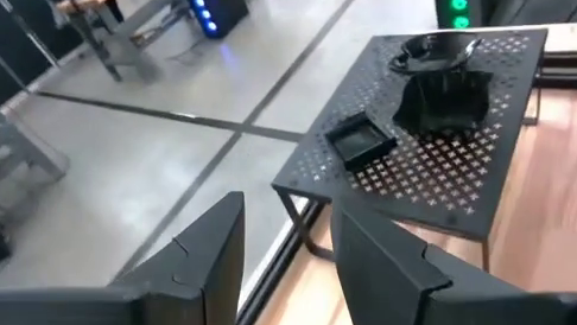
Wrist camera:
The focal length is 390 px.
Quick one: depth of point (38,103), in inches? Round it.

157 inches

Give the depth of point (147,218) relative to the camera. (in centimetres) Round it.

207 centimetres

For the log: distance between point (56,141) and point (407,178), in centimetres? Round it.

350 centimetres

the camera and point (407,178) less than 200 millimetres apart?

no

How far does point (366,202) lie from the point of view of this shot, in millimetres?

396 millimetres

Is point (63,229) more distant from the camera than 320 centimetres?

no

